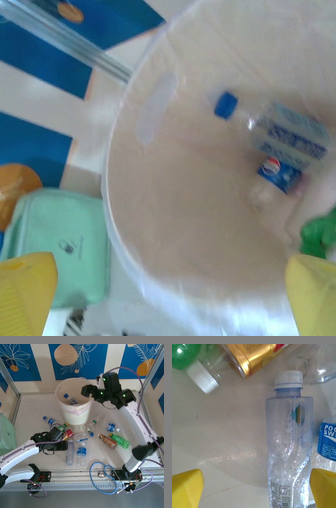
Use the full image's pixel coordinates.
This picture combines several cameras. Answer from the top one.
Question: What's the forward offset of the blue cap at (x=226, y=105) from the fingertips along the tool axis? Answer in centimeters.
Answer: about 27.4 centimeters

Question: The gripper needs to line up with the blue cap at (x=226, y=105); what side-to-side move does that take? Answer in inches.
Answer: 2.7 inches to the right

